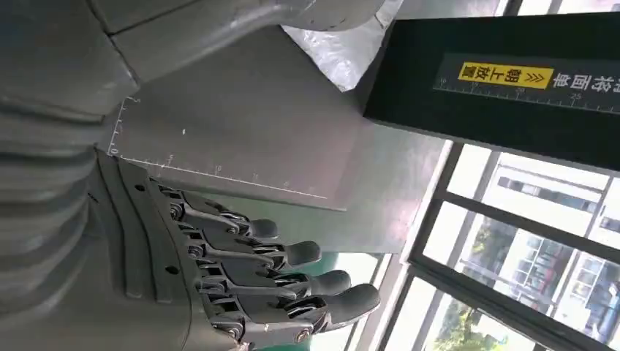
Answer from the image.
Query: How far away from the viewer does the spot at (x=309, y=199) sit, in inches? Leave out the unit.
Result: 15.7
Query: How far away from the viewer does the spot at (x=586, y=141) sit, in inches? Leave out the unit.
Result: 10.3
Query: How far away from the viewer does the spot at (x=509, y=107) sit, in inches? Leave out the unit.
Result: 12.0
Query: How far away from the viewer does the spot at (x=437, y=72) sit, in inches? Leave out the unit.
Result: 14.1
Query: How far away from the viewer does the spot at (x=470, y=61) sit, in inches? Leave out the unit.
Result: 13.2
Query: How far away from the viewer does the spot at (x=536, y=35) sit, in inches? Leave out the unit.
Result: 11.7
